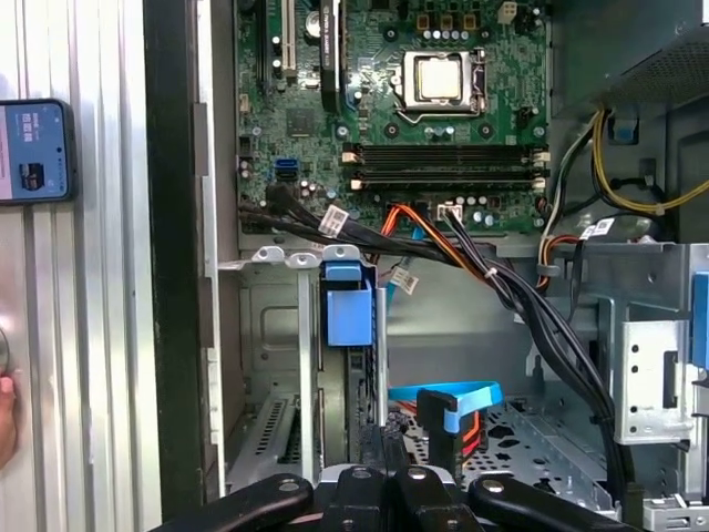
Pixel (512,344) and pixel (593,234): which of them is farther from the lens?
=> pixel (512,344)
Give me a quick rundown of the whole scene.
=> A wrist camera looks down into a metal computer case, with a green motherboard at the top and bundles of black, orange and yellow cables running across and down the right side. Black gripper parts show at the bottom edge. On the left there's a ribbed silvery surface with a phone on it and a bit of someone's hand at the edge.
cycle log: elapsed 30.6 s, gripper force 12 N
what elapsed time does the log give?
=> 30.6 s
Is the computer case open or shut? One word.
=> Open
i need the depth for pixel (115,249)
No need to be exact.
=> 36 cm
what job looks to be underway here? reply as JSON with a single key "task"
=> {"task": "working on the inside of a desktop computer, either assembly or disassembly"}
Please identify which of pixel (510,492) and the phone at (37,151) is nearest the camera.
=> pixel (510,492)
